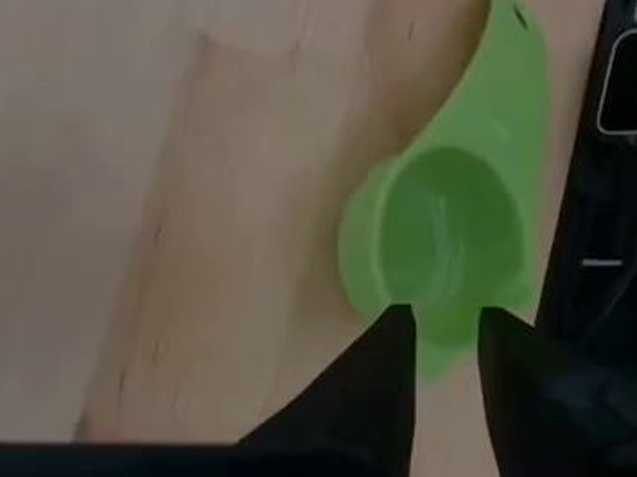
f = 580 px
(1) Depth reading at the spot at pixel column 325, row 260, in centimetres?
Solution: 17.4 cm or so.
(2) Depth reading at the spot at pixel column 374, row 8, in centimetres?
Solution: 17.5 cm or so.
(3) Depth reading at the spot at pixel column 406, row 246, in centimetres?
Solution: 16.7 cm or so.
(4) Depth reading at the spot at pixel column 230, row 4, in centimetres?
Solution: 15.6 cm or so.
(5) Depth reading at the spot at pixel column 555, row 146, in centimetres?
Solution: 21.4 cm or so.
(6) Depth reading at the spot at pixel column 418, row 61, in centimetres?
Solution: 18.3 cm or so.
